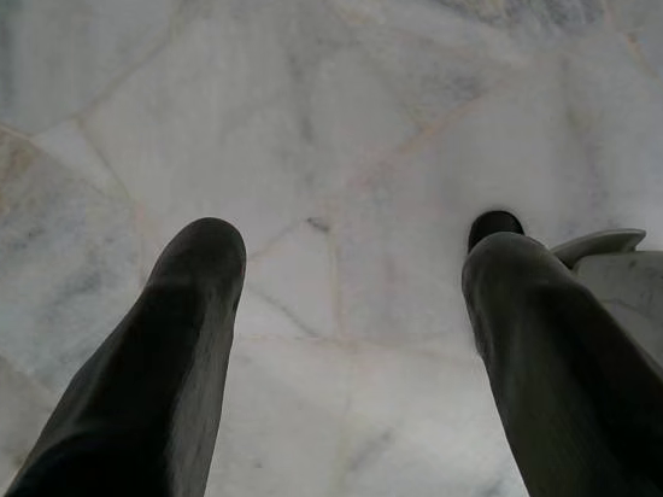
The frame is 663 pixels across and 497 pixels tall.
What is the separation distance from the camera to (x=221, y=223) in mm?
103

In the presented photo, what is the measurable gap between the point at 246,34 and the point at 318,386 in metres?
0.487

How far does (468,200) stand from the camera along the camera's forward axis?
0.622 meters

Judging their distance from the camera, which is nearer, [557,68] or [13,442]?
[557,68]

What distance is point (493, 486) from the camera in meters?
0.664

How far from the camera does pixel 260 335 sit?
68.4cm

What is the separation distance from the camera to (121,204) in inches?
27.23

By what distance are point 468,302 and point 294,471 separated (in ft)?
2.206

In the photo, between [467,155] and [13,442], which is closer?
[467,155]

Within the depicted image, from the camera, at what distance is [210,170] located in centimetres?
66.9

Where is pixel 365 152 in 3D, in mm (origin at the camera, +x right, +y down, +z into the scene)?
(44, -125, 635)

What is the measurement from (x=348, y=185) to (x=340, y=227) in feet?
0.186

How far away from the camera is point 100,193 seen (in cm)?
69.5

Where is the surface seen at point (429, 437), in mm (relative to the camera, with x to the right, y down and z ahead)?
(132, 254, 667)

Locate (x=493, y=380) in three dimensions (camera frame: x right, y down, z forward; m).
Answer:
(0.031, 0.025, 0.095)

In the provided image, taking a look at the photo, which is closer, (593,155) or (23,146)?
(593,155)

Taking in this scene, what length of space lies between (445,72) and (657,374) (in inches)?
23.77

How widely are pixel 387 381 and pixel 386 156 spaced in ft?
0.985

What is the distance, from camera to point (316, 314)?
0.668 m

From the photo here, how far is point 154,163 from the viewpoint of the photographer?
679 mm

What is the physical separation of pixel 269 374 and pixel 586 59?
57.4 cm
